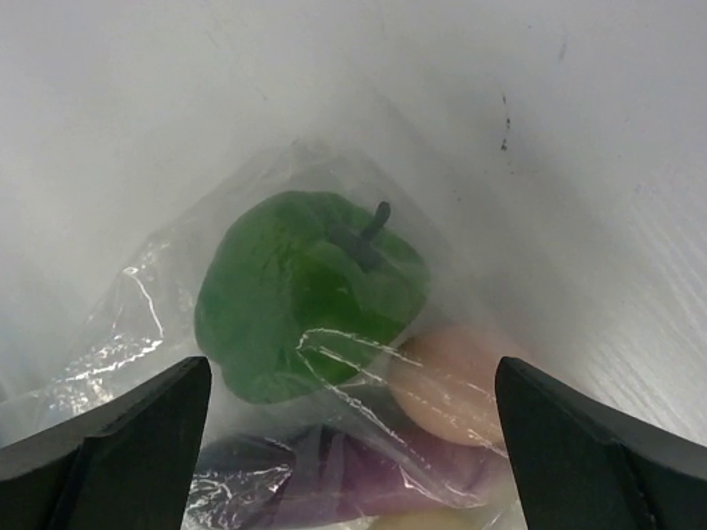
With y pointing up, when moving the mouse from the green pepper seen at column 303, row 296 to the purple eggplant, is the vertical offset negative or positive?
a. negative
b. positive

a

If you convert top-origin pixel y to y-up coordinates using y' = height - y, which has the larger y', the green pepper seen at column 303, row 296 or the purple eggplant?
a. the green pepper
b. the purple eggplant

a

